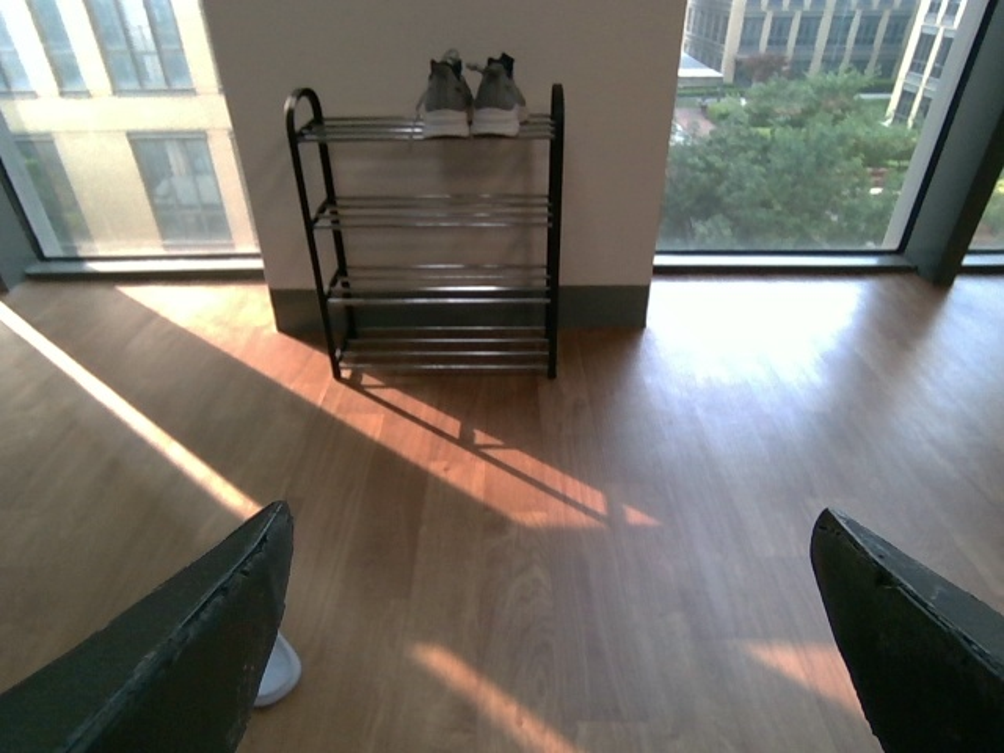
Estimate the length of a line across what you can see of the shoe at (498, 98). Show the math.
True span ≈ 11.5 cm
Edges: (496, 59), (500, 134)
Span in pixels = √((500 − 496)² + (134 − 59)²) = 75 px
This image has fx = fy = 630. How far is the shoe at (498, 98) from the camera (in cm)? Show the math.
Distance from the camera = focal length × true span / span in pixels = 630 × 11.5 / 75 = 96.6 cm
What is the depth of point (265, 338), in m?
1.41
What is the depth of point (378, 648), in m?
0.77
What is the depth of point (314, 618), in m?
0.80
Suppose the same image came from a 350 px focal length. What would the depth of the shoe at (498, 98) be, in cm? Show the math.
Distance from the camera = focal length × true span / span in pixels = 350 × 11.5 / 75 = 53.7 cm
